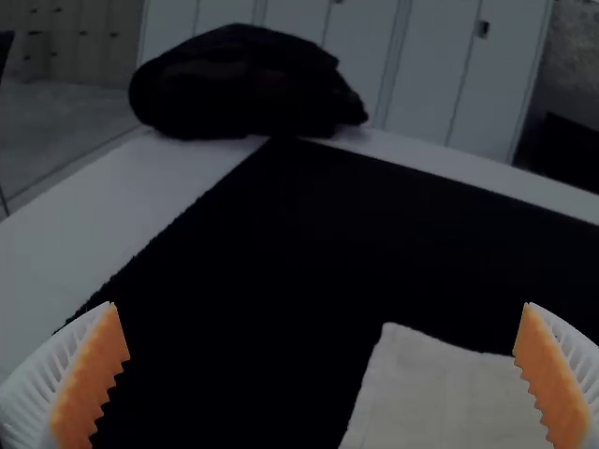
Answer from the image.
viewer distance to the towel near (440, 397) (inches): 15.2
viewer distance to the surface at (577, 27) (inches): 127.9
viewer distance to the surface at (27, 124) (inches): 116.7
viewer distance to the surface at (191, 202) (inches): 25.0
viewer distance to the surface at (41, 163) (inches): 97.4
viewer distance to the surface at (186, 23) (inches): 136.1
